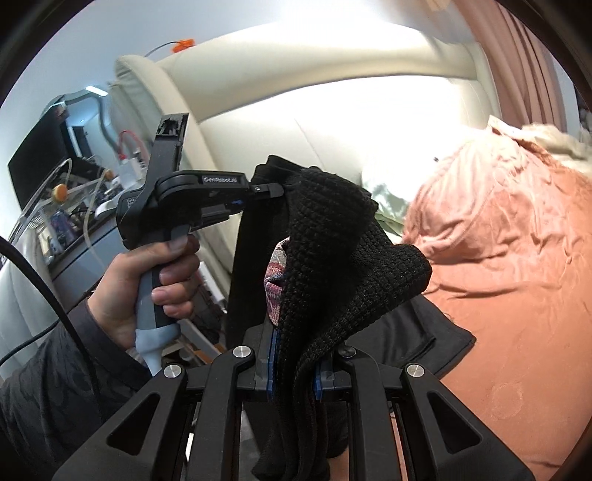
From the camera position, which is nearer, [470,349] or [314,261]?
[314,261]

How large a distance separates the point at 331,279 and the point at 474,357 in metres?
0.266

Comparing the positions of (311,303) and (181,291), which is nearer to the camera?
(311,303)

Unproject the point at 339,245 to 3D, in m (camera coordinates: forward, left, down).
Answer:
(0.072, -0.015, -0.002)

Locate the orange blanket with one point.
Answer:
(511, 241)

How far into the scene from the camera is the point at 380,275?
0.232 feet

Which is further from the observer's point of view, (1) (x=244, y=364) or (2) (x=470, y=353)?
(2) (x=470, y=353)

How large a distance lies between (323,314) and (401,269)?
3.0cm

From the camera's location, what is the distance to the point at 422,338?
24.8 cm

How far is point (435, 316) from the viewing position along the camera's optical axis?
264mm

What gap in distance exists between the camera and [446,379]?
0.196m

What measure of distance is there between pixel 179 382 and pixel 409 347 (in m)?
0.267

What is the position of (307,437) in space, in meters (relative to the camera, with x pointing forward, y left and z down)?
(0.087, -0.008, 0.086)

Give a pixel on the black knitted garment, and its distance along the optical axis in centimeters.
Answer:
(333, 237), 7.0 centimeters

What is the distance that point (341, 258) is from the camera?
2.92 inches

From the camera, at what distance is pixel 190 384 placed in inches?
2.52

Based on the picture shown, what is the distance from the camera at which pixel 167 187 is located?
153 mm

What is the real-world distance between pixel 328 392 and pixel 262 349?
29 millimetres

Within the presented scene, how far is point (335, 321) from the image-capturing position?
2.96 inches
